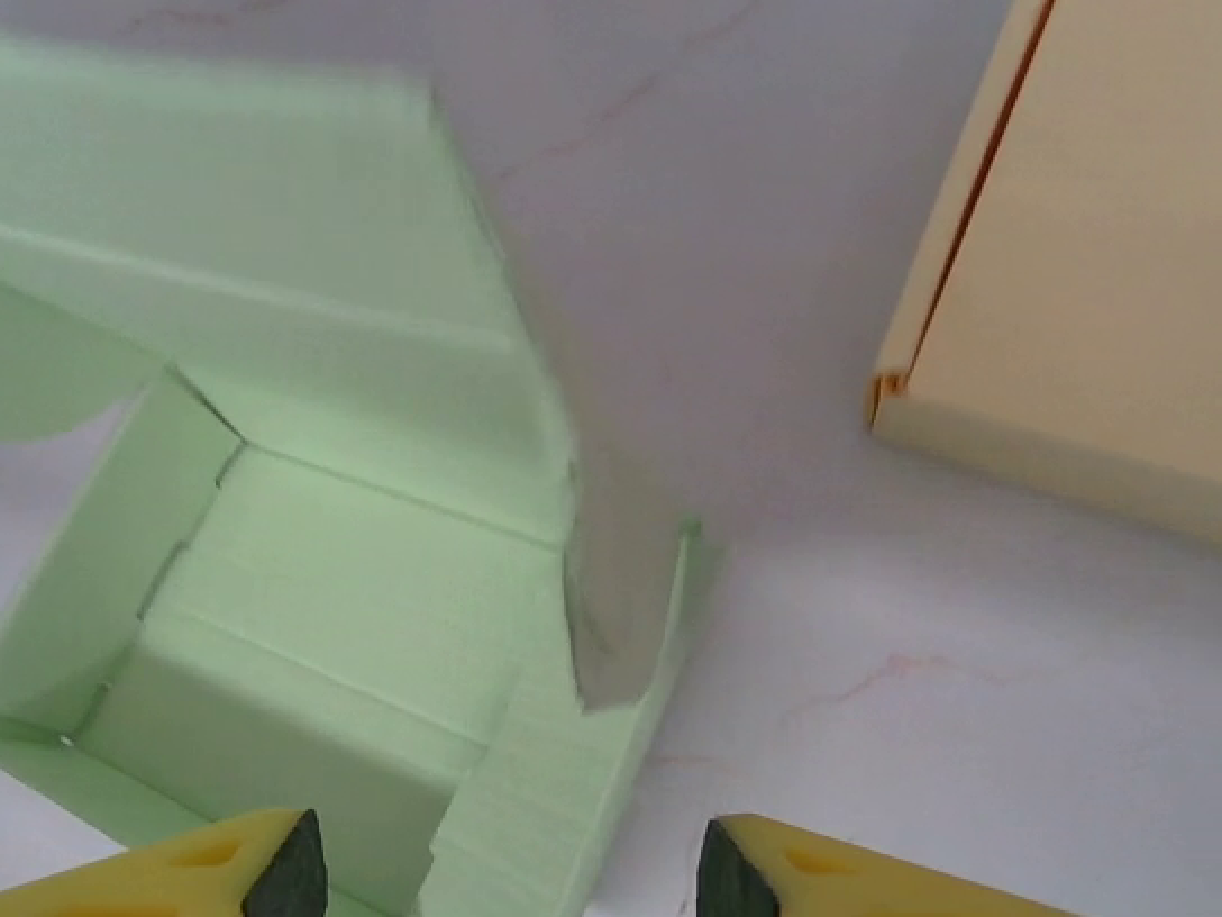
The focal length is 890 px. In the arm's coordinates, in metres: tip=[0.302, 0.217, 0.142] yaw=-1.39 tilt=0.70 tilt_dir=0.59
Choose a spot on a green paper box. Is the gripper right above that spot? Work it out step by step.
Green paper box: at (360, 578)
Spot straight below the gripper: (676, 761)
Offset right in the picture ≈ -0.085 m
Offset up in the picture ≈ 0.046 m
Picture right, in the arm's axes = (cos(yaw), sin(yaw)) = (cos(-1.39), sin(-1.39)) = (0.180, -0.984)
Picture up, in the arm's axes = (-sin(yaw), cos(yaw)) = (0.984, 0.180)
Move = offset right * picture right + offset up * picture up = -0.085 * (0.180, -0.984) + 0.046 * (0.984, 0.180) = (0.030, 0.092) m
Target = tip + move = (0.302, 0.217) + (0.030, 0.092) = (0.332, 0.309) m
Distance to move = sqrt(0.030^2 + 0.092^2) = 0.097 m
Lined up (within 0.02 m)? 0.097 >= 0.02, so no
